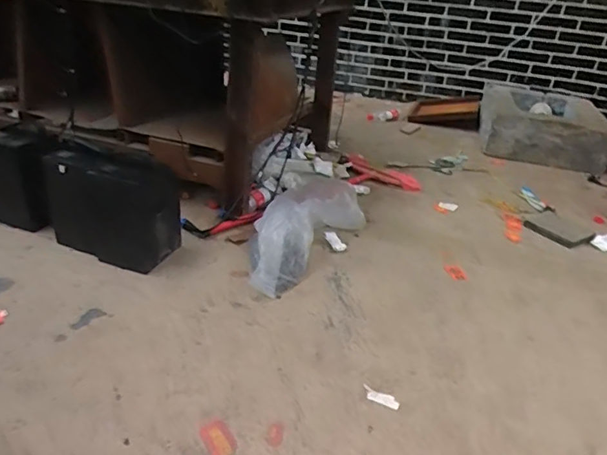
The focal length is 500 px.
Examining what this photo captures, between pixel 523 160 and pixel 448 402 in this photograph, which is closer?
pixel 448 402

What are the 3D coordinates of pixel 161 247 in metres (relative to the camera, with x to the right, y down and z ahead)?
(-0.381, 0.055, 1.341)

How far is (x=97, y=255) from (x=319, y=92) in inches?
46.54

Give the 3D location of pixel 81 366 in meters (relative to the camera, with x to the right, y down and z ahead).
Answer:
(-0.445, 0.278, 1.001)

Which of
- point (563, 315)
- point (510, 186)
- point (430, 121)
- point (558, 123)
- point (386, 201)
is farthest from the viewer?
point (430, 121)

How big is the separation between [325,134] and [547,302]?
3.825ft

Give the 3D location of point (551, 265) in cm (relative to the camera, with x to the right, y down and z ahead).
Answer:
(76.4, 11.6, 153.5)

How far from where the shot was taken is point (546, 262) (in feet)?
5.083

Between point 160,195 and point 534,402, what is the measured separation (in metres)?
0.988

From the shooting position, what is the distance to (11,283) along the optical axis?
3.870 ft

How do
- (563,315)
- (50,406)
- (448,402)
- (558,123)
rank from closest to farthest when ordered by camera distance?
(50,406) → (448,402) → (563,315) → (558,123)

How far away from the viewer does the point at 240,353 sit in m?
1.079

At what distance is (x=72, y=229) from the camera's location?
1.328 metres

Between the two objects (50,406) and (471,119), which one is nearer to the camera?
(50,406)

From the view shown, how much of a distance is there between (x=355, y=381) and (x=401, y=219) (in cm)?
80.8

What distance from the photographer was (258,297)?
49.81 inches

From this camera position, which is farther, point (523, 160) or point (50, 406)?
point (523, 160)

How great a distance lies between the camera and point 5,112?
1.605m

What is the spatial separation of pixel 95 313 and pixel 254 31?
0.775 m

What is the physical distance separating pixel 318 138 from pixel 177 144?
85.5 centimetres

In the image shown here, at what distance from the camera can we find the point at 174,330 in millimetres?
1114

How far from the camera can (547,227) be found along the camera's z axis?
1.733m

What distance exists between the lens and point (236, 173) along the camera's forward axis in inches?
59.21
